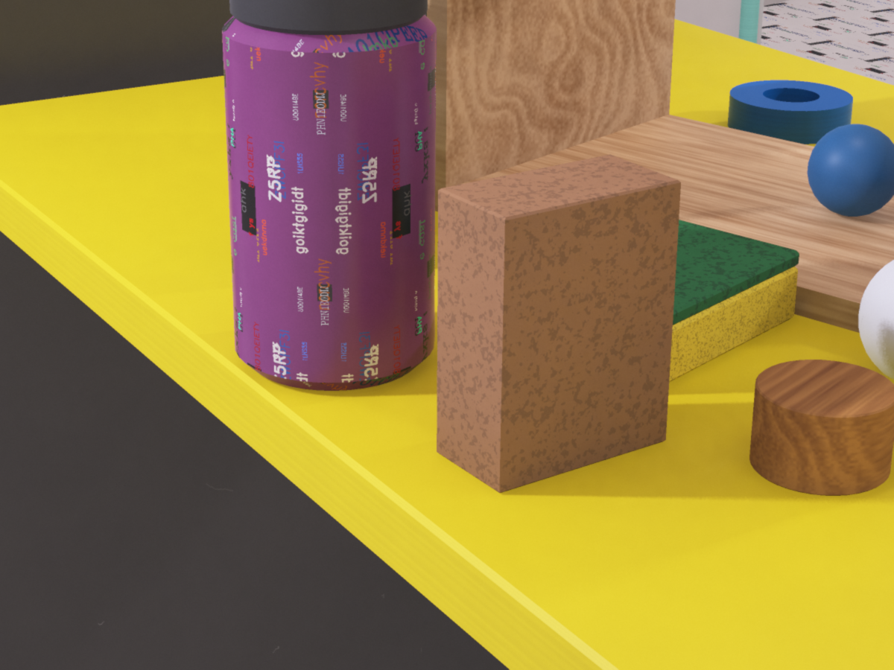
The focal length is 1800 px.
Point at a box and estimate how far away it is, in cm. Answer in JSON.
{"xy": [554, 318], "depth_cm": 59.4}
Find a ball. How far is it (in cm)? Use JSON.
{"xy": [852, 170], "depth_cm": 81.5}
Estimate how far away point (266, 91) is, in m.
0.639
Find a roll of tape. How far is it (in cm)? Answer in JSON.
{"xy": [789, 109], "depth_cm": 99.3}
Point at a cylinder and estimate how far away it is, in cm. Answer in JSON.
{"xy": [822, 427], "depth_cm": 59.6}
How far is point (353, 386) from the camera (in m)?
0.681
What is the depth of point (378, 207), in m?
0.654
